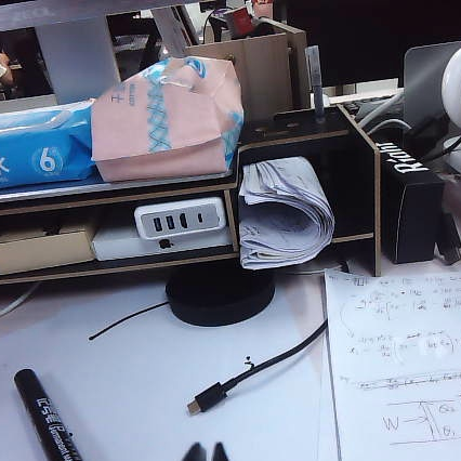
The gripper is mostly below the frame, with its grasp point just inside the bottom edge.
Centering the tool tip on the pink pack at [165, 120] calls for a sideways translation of 3 inches to the left.
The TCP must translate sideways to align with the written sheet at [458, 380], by 5 inches to the right.
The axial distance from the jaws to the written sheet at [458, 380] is 7 inches.
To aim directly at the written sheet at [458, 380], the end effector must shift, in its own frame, down.
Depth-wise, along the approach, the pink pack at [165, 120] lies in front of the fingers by 13 inches.
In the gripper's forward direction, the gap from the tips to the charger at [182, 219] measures 13 inches.
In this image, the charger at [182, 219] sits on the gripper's left.
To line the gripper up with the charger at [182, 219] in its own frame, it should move 2 inches to the left and 4 inches down.
